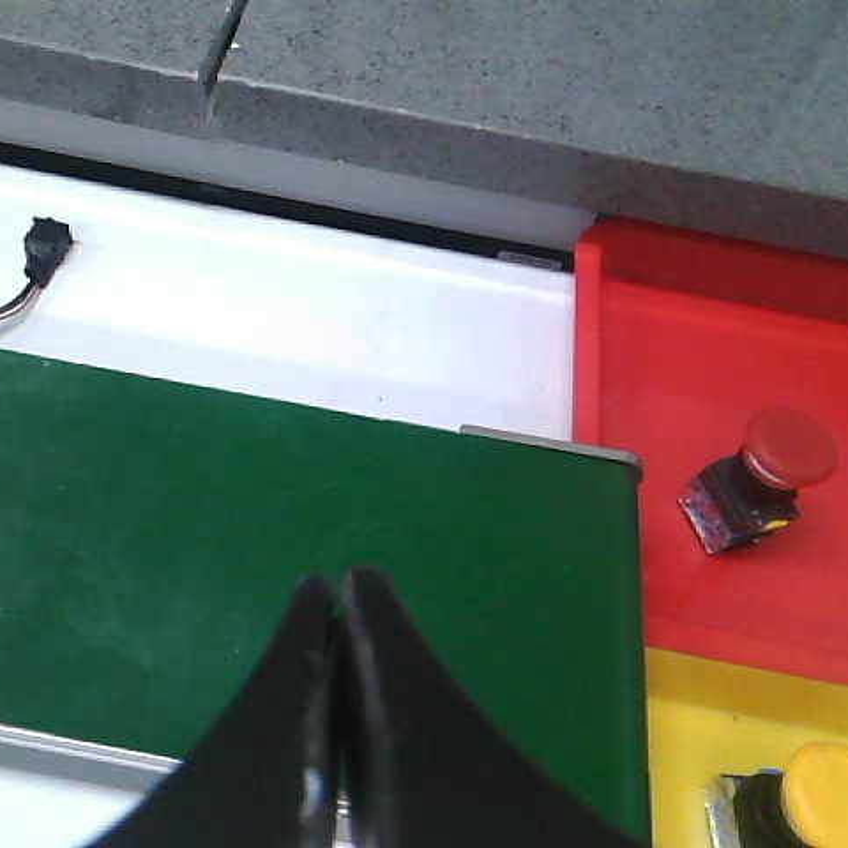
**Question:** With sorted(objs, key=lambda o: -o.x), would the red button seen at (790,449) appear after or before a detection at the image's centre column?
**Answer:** before

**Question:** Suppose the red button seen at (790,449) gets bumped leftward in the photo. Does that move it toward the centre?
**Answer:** yes

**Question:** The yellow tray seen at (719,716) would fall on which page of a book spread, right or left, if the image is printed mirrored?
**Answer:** left

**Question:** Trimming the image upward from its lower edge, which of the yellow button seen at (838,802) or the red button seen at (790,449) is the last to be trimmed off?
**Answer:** the red button

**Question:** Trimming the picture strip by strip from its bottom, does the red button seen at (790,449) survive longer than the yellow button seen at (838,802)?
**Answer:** yes

